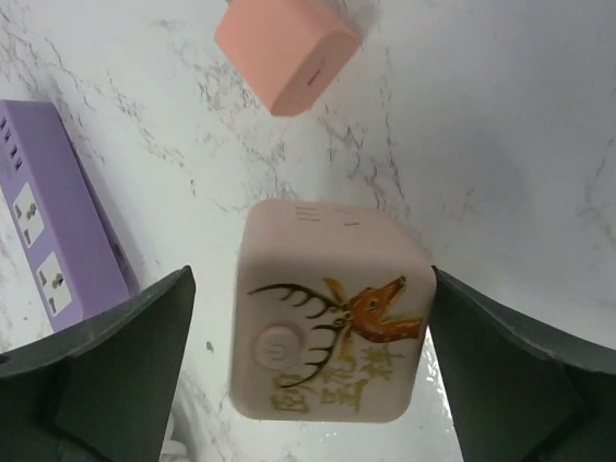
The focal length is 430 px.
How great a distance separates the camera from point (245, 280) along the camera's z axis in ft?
0.36

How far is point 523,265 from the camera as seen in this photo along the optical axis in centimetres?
15.0

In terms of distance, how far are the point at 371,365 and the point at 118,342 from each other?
0.213 ft

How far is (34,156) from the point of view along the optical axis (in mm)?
271

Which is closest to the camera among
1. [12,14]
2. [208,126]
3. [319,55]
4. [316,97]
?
[319,55]

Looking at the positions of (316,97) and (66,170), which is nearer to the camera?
(316,97)

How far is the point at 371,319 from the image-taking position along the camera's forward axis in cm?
11.4

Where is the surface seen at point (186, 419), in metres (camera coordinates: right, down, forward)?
(-0.081, 0.126, 0.287)

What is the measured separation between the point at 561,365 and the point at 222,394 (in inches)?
8.90

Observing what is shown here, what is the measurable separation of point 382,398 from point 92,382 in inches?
2.95

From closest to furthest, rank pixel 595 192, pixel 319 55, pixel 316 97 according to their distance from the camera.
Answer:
pixel 595 192 < pixel 319 55 < pixel 316 97

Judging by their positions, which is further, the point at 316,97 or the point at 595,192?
the point at 316,97

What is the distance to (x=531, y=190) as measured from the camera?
144mm

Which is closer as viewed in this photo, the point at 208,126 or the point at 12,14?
the point at 208,126

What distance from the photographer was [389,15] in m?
0.16

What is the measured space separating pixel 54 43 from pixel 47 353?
0.916 feet

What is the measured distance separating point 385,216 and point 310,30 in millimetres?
72

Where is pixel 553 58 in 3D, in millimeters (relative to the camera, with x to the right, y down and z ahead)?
(78, -55, 132)

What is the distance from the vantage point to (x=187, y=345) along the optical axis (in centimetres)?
26.9

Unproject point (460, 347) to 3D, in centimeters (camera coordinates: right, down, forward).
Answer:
(4.1, 3.1, 11.4)

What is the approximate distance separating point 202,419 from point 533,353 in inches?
9.74

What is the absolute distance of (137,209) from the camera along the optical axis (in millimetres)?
268

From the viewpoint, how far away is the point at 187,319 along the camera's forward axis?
14.5cm
